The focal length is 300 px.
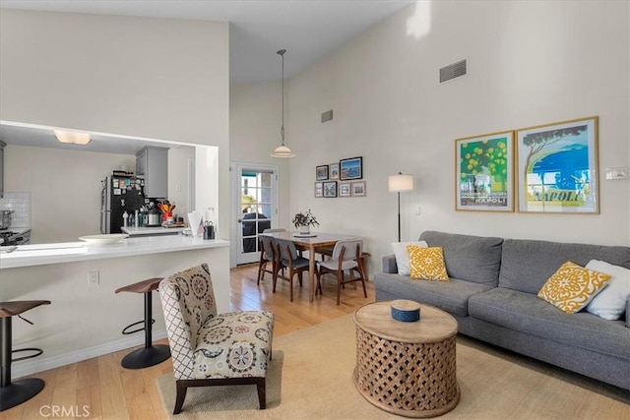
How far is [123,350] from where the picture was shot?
2.61 meters

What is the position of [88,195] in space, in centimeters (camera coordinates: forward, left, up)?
(597, 445, 29)

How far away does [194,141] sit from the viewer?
3.05 m

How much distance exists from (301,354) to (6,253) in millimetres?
2337

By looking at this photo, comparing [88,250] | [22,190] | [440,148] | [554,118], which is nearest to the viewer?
[88,250]

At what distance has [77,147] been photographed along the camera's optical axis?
556cm

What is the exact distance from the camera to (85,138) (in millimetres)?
3893

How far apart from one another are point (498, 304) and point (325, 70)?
4.72 metres

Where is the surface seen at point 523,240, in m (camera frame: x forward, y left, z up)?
(2.96, -2.02, -0.30)

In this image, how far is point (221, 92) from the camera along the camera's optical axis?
3.22 m

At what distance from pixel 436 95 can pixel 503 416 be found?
3403mm

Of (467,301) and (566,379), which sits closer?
(566,379)

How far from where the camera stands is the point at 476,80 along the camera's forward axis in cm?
347

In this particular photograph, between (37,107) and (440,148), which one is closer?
(37,107)

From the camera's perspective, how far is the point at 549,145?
293 cm

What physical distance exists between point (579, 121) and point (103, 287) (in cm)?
443

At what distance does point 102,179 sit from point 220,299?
15.1 ft

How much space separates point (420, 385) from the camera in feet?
5.82

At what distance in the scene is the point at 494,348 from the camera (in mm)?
2586

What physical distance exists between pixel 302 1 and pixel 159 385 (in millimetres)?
4000

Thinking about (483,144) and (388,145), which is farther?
(388,145)

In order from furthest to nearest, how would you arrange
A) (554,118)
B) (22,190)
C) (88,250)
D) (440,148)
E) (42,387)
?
(22,190), (440,148), (554,118), (88,250), (42,387)

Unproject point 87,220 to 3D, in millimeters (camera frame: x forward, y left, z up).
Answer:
(5984, 4477, -213)
